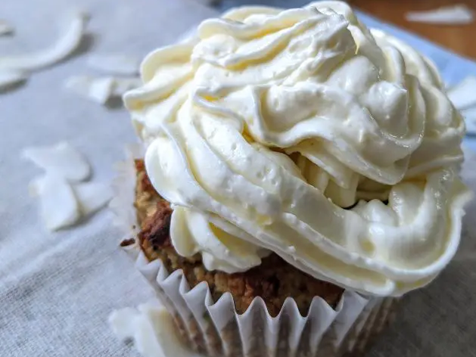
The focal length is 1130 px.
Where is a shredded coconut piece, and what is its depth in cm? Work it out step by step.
Position in the image: (101, 86)
Edge pixels: (63, 86), (137, 86)
Size in the image = 137 - 63 = 74 px
True size ≈ 2.0 cm
Depth = focal length × true size / size in the image = 1130 × 2.0 / 74 = 30.5 cm
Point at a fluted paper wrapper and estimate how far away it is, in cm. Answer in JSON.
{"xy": [255, 324], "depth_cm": 22.6}
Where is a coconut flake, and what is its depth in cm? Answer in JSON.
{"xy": [166, 345], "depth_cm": 24.5}
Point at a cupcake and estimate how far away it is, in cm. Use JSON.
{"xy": [293, 185], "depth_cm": 21.3}
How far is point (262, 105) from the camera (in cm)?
22.0
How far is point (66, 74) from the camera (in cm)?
31.3
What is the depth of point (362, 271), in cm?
21.5
